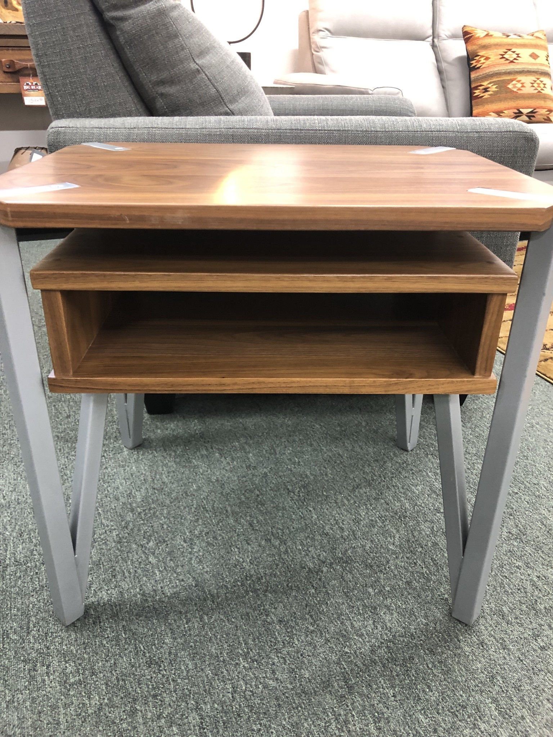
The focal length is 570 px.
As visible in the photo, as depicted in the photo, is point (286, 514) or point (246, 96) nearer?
point (286, 514)

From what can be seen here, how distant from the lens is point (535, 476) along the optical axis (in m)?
1.10

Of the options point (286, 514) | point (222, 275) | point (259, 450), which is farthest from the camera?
point (259, 450)

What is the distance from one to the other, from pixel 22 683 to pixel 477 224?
75 cm

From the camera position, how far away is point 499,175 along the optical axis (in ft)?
2.34

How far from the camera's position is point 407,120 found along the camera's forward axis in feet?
3.34

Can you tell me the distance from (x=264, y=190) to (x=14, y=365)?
1.08 ft

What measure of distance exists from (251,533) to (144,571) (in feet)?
0.60

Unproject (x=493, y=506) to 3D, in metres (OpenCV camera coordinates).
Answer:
(0.27, 0.18, 0.73)

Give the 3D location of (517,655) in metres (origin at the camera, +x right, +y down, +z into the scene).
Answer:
(0.31, 0.38, 0.75)

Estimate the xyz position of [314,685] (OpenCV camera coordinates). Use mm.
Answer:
(47, 391, 705)

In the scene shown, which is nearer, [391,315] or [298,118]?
[391,315]

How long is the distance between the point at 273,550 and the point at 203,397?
538 millimetres

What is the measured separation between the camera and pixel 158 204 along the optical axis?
544 millimetres

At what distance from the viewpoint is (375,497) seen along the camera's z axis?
1.04m

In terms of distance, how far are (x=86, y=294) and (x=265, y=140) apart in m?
0.46

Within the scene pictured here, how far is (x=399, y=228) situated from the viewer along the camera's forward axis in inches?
22.2

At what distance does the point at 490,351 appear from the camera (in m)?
0.64

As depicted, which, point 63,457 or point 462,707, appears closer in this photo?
point 462,707

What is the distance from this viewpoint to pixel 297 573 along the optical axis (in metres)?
0.87

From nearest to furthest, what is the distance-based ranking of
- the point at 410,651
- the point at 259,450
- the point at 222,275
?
the point at 222,275, the point at 410,651, the point at 259,450

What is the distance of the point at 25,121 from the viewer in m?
2.98

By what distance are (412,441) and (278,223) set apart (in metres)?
0.73
